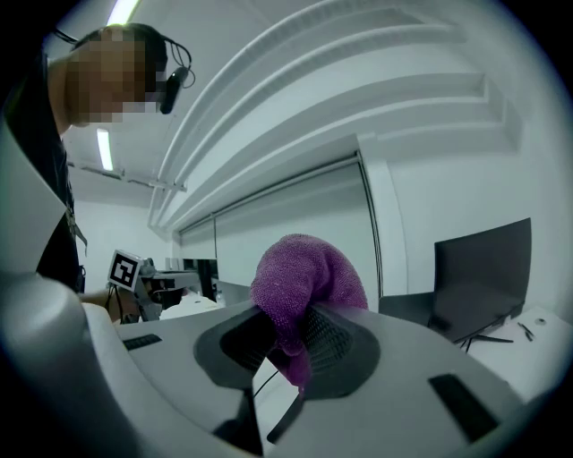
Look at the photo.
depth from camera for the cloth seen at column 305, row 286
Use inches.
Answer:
3.4 inches
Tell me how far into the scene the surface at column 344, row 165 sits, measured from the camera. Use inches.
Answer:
32.1 inches
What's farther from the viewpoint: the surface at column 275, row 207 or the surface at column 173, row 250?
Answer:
The surface at column 173, row 250
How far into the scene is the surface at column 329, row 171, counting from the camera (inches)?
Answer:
34.6 inches
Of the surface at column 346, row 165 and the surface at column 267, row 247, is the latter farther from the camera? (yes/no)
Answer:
Yes
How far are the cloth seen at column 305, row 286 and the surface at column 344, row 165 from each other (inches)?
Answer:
36.4 inches
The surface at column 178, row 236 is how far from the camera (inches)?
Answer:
98.3 inches
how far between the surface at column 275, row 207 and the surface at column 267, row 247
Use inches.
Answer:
13.5 inches
